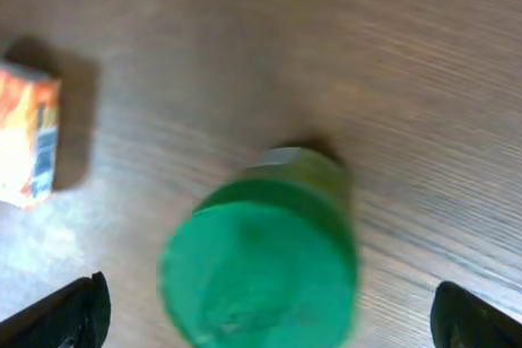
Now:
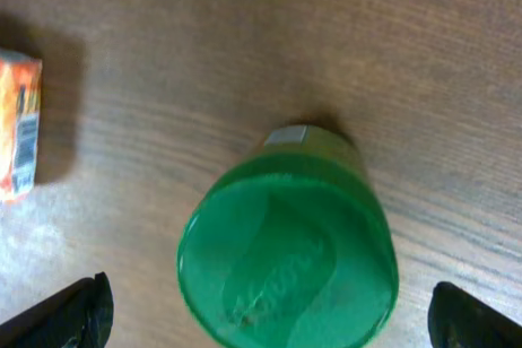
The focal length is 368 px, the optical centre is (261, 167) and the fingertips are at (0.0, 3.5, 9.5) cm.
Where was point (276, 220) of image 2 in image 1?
[248, 244]
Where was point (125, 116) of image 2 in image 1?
[132, 132]
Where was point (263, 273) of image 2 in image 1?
[236, 290]
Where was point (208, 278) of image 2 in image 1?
[187, 291]
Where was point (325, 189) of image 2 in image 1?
[291, 216]
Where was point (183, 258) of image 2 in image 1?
[166, 271]
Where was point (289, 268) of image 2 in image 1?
[259, 287]
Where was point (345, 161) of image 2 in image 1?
[323, 186]
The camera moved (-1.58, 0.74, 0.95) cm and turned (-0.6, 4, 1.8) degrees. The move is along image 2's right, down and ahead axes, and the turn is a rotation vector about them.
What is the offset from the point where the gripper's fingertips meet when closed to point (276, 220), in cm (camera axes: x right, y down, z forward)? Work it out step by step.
Same point in image 1: (248, 244)
Lens distortion: small
With the camera's turn undone = (248, 244) rotated by (0.6, -4, -1.8) degrees = (225, 241)
Disparity in x = 225 - 276 = -51 px
Pixels from centre = 225 - 261 = -36 px
Depth = (focal length * move right - pixels from centre * move ahead) / disparity = (368 * (-1.58) - (-36) * 0.95) / (-51) = (-581.44 - (-34.2)) / (-51) = -547.24 / (-51) = 10.7 cm
Right of the camera = (x - centre x) * depth / focal length = (276 - 261) * 10.7 / 368 = 0.4 cm
Down from the camera = (y - centre y) * depth / focal length = (220 - 167) * 10.7 / 368 = 1.5 cm
From the fingertips = (right, down, depth) - fingertips = (0.4, 1.5, 10.7) - (0.0, 3.5, 9.5) = (0.4, -2.0, 1.2) cm
If I closed now, would that point be between the fingertips? no
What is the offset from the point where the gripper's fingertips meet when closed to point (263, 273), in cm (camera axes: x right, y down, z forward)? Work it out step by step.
Same point in image 1: (236, 290)
Lens distortion: small
With the camera's turn undone = (236, 290) rotated by (0.6, -4, -1.8) degrees = (214, 288)
Disparity in x = 214 - 263 = -49 px
Pixels from centre = 214 - 261 = -47 px
Depth = (focal length * move right - pixels from centre * move ahead) / disparity = (368 * (-1.58) - (-47) * 0.95) / (-49) = (-581.44 - (-44.65)) / (-49) = -536.79 / (-49) = 11.0 cm
Right of the camera = (x - centre x) * depth / focal length = (263 - 261) * 11.0 / 368 = 0.1 cm
Down from the camera = (y - centre y) * depth / focal length = (273 - 167) * 11.0 / 368 = 3.2 cm
From the fingertips = (right, down, depth) - fingertips = (0.1, 3.2, 11.0) - (0.0, 3.5, 9.5) = (0.1, -0.3, 1.5) cm
If I closed now, would that point be between the fingertips? maybe
